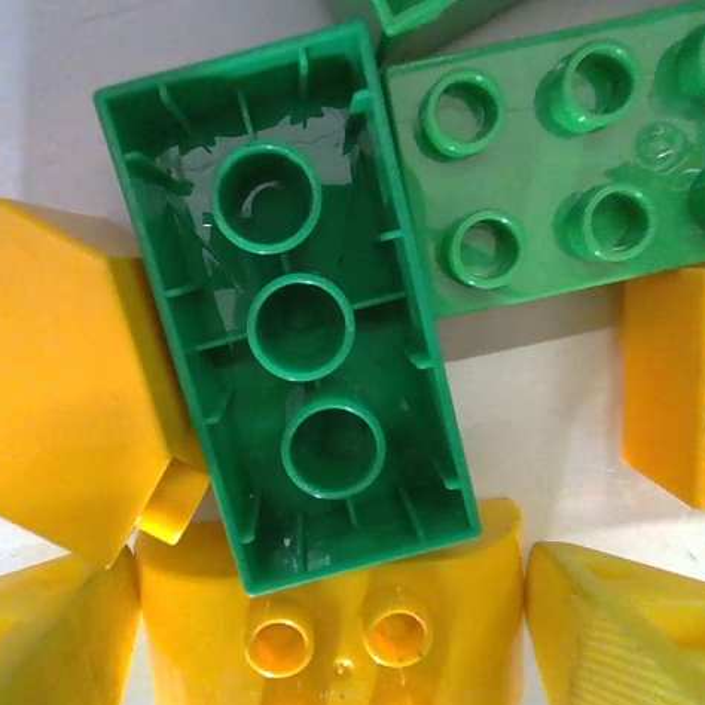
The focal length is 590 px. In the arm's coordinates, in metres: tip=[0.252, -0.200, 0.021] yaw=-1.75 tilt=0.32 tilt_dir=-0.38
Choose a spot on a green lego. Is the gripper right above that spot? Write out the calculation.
Green lego: at (256, 162)
Spot straight below the gripper: (331, 573)
Error right in the picture ~ -0.009 m
Error up in the picture ~ 0.061 m
Picture right, in the arm's axes = (cos(yaw), sin(yaw)) = (cos(-1.75), sin(-1.75)) = (-0.178, -0.984)
Picture up, in the arm's axes = (-sin(yaw), cos(yaw)) = (0.984, -0.178)
Move = error right * picture right + error up * picture up = -0.009 * (-0.178, -0.984) + 0.061 * (0.984, -0.178) = (0.062, -0.002) m
Goal = tip + move = (0.252, -0.200) + (0.062, -0.002) = (0.314, -0.202) m
Length of the move = sqrt(0.062**2 + (-0.002)**2) = 0.062 m
Lined up (within 0.02 m)? 0.062 >= 0.02, so no
